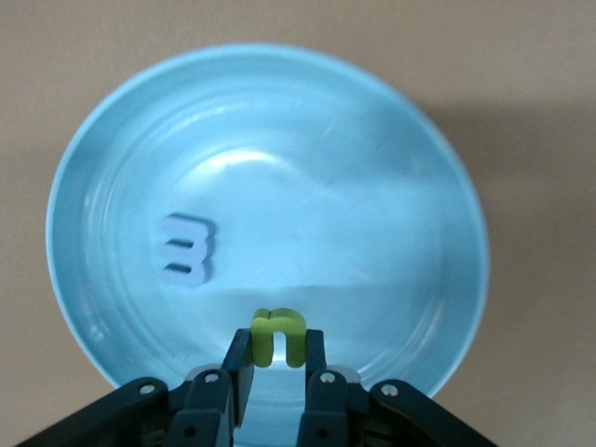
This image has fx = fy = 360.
What's the camera's distance to the little yellow-green letter seen at (264, 340)?
A: 0.070m
B: 0.152m
B
Roughly how far is the pale blue letter seen at (186, 249) from point (266, 399) in the actual scene?
A: 0.097m
B: 0.188m
C: 0.050m
D: 0.362m
A
what depth is point (491, 143) at
A: 0.160m
B: 0.351m
A
